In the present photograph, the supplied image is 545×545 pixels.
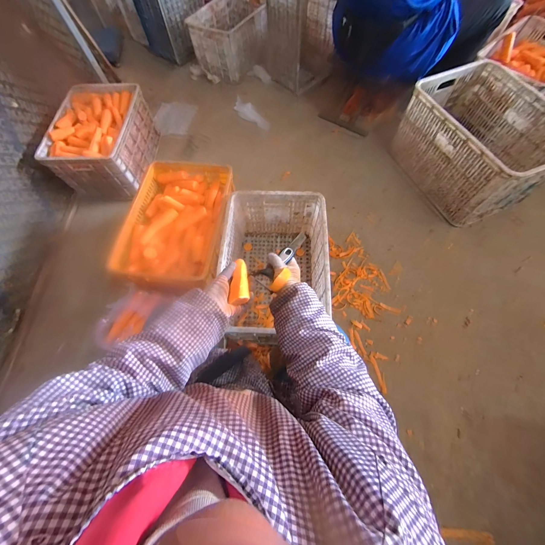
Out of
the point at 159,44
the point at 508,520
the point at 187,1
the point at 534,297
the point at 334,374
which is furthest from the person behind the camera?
the point at 159,44

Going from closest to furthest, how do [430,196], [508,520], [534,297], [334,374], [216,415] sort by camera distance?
[216,415] < [334,374] < [508,520] < [534,297] < [430,196]

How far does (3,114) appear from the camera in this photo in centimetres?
93.9

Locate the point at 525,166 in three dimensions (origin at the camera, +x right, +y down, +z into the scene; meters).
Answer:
(1.022, -0.429, 0.969)

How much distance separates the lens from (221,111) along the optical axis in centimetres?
140.8

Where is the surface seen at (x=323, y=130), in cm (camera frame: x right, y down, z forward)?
(28.1, -79.1, 133.4)

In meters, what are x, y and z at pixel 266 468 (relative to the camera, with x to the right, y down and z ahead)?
(-0.005, 0.157, 0.192)

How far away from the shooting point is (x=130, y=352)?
356mm

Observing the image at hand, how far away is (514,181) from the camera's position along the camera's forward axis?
31.67 inches

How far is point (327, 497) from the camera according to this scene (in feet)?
0.603

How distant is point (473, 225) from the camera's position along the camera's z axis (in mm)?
1030

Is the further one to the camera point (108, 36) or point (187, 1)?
point (108, 36)

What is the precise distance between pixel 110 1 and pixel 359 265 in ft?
7.345

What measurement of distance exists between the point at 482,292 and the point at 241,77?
171.5 cm

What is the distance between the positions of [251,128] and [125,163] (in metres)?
0.698

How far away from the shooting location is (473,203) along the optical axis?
92.6 cm

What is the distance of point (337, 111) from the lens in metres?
1.304

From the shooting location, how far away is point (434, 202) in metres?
1.092

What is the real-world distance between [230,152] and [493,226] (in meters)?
1.281

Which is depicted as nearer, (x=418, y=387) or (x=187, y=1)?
(x=418, y=387)

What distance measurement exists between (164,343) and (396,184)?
48.61 inches

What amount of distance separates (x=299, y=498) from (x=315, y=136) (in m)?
1.472
